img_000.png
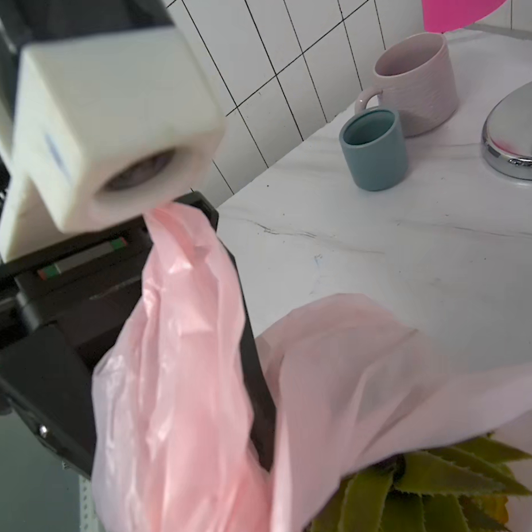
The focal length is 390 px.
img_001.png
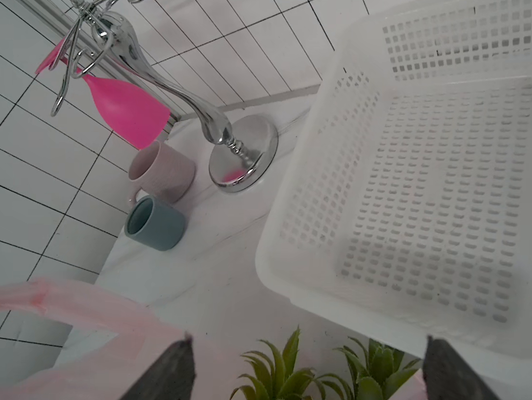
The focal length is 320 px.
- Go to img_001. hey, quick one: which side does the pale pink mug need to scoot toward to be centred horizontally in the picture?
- Right.
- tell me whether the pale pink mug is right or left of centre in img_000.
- Right.
